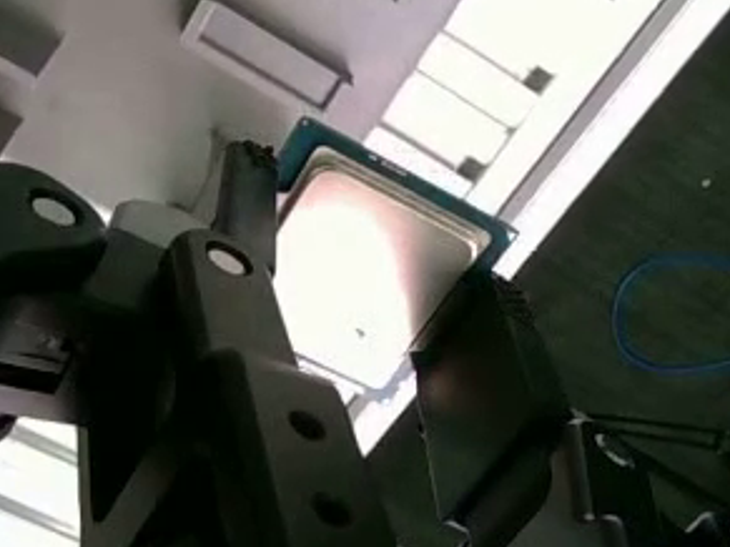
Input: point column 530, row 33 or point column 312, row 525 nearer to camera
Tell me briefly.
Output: Looks like point column 312, row 525.
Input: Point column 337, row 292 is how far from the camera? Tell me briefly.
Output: Its depth is about 15.8 centimetres.
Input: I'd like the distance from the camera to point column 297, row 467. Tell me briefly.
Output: Close to 8.3 centimetres.
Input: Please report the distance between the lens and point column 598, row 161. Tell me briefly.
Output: The camera is 37.8 centimetres from point column 598, row 161.
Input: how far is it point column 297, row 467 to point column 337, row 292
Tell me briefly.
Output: Approximately 7.6 centimetres.
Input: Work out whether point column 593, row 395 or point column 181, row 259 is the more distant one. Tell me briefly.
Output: It would be point column 593, row 395.
